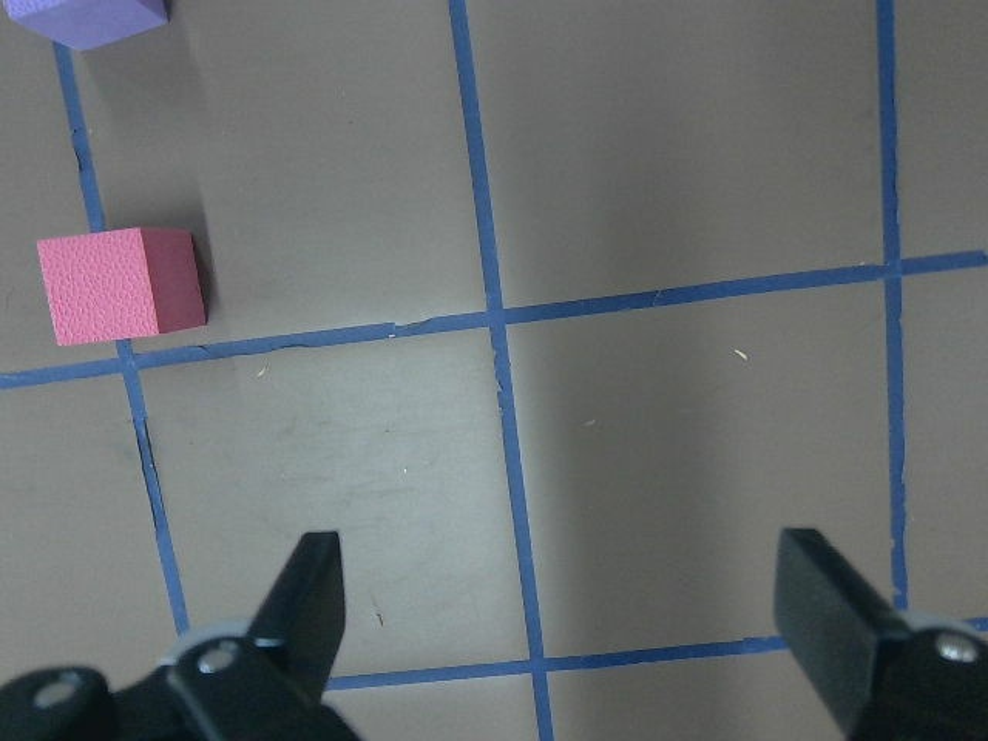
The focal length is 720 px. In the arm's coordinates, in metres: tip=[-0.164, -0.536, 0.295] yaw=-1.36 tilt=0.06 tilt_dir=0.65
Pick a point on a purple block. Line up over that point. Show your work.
Purple block: pixel (67, 27)
Spot straight below the gripper: (548, 357)
Offset right in the image ≈ -0.261 m
Offset up in the image ≈ 0.190 m
Image right, in the arm's axes = (cos(yaw), sin(yaw)) = (cos(-1.36), sin(-1.36)) = (0.209, -0.978)
Image up, in the arm's axes = (-sin(yaw), cos(yaw)) = (0.978, 0.209)
Move = offset right × image right + offset up × image up = -0.261 × (0.209, -0.978) + 0.190 × (0.978, 0.209) = (0.131, 0.295) m
New position = tip + move = (-0.164, -0.536) + (0.131, 0.295) = (-0.033, -0.241) m
Length of the move = √(0.131² + 0.295²) = 0.323 m
Lined up before the move (within 0.02 m)? 0.323 ≥ 0.02, so no
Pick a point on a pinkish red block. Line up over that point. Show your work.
Pinkish red block: pixel (121, 284)
Spot straight below the gripper: (548, 357)
Offset right in the image ≈ -0.233 m
Offset up in the image ≈ 0.051 m
Image right, in the arm's axes = (cos(yaw), sin(yaw)) = (cos(-1.36), sin(-1.36)) = (0.209, -0.978)
Image up, in the arm's axes = (-sin(yaw), cos(yaw)) = (0.978, 0.209)
Move = offset right × image right + offset up × image up = -0.233 × (0.209, -0.978) + 0.051 × (0.978, 0.209) = (0.001, 0.239) m
New position = tip + move = (-0.164, -0.536) + (0.001, 0.239) = (-0.163, -0.297) m
Length of the move = √(0.001² + 0.239²) = 0.239 m
Lined up before the move (within 0.02 m)? 0.239 ≥ 0.02, so no
